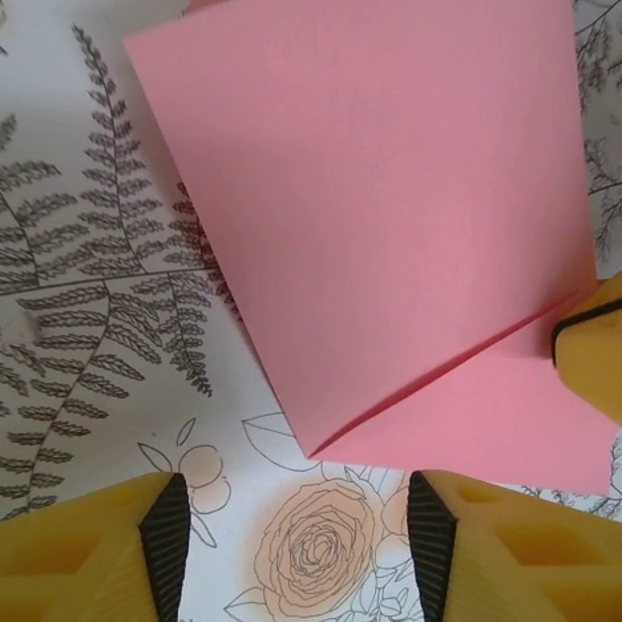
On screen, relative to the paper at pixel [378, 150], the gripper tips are lower.
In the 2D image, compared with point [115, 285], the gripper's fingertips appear lower.
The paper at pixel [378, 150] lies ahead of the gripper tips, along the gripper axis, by 1.8 inches.
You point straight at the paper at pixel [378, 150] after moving 0.7 inches to the right and 2.1 inches up.
